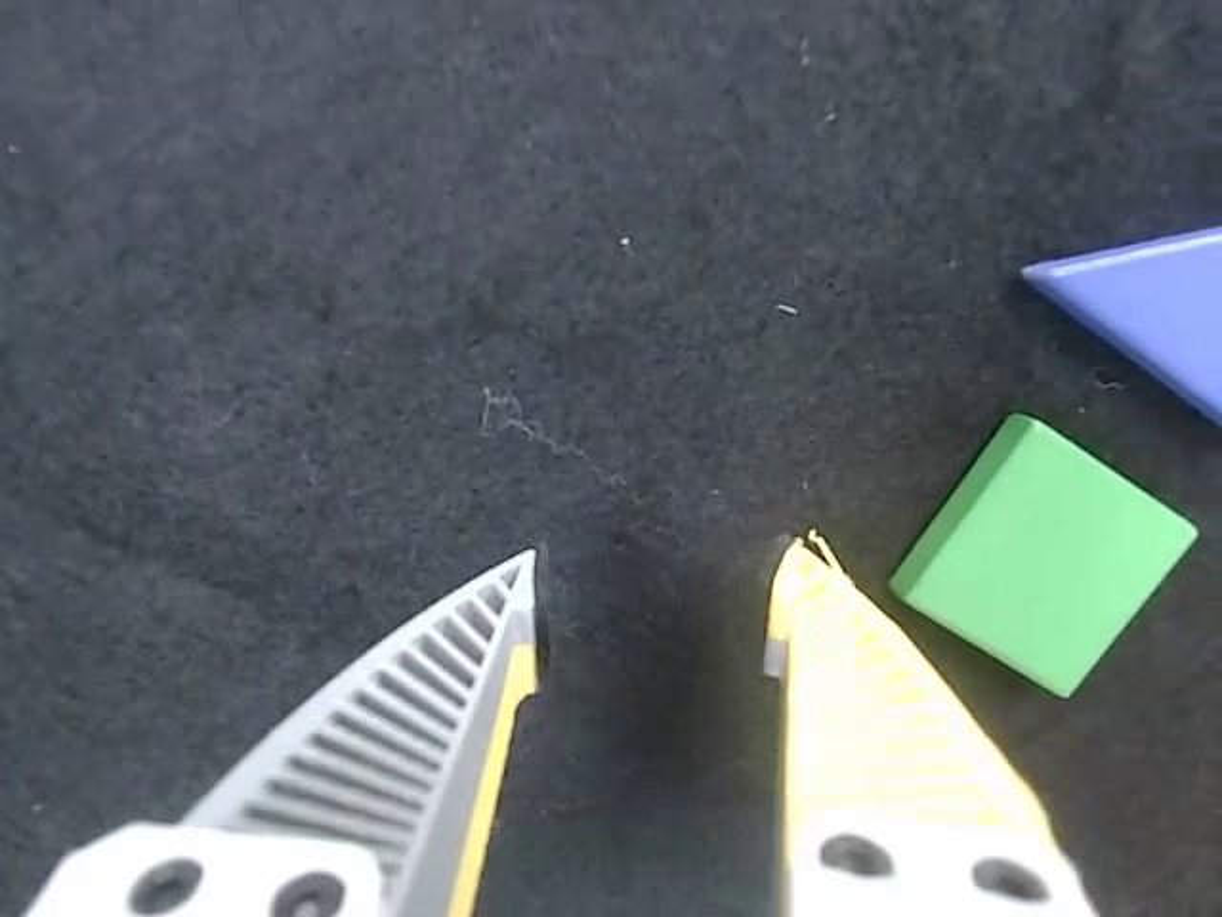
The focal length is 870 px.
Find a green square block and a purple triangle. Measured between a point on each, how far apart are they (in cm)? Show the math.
Green square block: at (1045, 549), depth ≈ 14.0 cm
Purple triangle: at (1148, 297), depth ≈ 13.4 cm
Offset in the image plane ≈ 4.2 cm
Depth offset = 14.0 − 13.4 = 0.6 cm
Distance = √(offset in the image plane² + depth offset²) = √(4.2² + 0.6²) = 4.2 cm
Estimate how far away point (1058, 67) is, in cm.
13.0
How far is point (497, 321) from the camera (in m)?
0.138
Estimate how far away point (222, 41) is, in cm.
12.7
